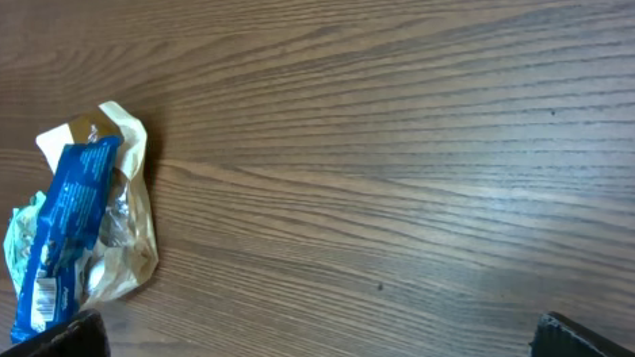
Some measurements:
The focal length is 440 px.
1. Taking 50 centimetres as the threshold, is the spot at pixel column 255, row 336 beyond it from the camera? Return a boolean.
false
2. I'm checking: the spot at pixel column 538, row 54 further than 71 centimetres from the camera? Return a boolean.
false
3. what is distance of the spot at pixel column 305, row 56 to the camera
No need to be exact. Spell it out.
thirty-six centimetres
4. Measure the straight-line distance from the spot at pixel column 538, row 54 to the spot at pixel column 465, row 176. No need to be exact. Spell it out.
nine centimetres
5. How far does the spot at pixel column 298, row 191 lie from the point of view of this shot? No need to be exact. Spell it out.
thirty-six centimetres
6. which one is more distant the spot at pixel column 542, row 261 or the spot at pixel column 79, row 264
the spot at pixel column 79, row 264
